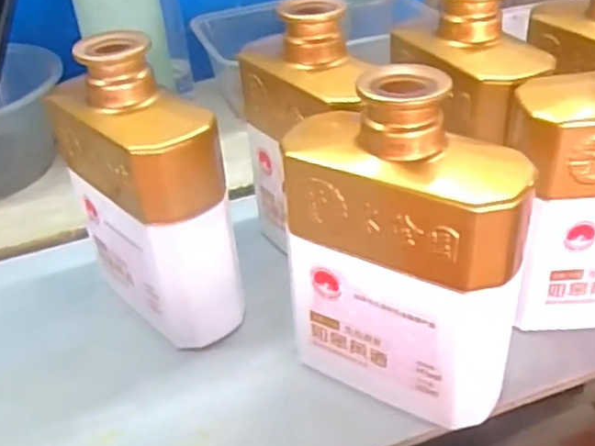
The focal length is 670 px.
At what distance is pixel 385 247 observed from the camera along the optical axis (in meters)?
0.289

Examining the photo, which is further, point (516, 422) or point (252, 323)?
point (516, 422)

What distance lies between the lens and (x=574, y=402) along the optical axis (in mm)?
473

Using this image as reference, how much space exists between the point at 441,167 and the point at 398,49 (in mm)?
156

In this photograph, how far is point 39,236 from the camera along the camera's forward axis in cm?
48.4

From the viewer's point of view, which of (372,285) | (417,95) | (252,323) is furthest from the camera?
(252,323)

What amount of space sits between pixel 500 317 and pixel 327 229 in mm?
93

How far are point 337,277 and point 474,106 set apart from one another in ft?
0.413

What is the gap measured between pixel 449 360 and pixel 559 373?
8.3 cm

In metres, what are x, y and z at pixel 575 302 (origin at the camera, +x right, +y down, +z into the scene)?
(0.153, 0.044, 0.368)

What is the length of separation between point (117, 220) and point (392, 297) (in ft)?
0.507

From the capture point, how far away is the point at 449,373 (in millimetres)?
310

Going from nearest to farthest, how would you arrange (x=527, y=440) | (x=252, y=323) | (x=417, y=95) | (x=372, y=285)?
(x=417, y=95), (x=372, y=285), (x=252, y=323), (x=527, y=440)

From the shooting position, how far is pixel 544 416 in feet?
1.535

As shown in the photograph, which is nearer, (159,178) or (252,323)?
(159,178)

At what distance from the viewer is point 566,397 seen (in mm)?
475

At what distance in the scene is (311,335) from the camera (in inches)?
13.84

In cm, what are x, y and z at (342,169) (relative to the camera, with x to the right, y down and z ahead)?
(1.9, -2.3, 28.2)

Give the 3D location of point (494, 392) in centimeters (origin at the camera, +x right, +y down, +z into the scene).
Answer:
(9.9, 8.6, 33.7)

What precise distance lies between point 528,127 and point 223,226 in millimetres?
160

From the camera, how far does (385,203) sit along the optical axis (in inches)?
10.95

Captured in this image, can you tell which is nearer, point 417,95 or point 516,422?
point 417,95

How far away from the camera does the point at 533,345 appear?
36.8 centimetres
